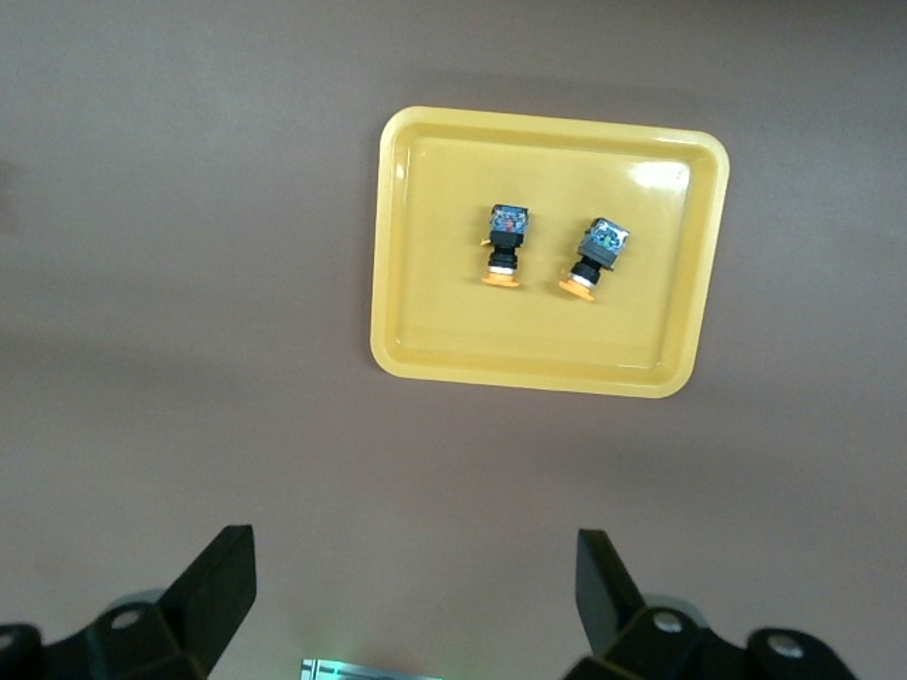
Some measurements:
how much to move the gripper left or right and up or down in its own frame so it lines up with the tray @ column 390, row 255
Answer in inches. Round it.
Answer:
Move 2 inches left and 4 inches up.
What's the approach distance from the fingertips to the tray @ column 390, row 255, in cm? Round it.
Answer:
Around 41 centimeters to go.
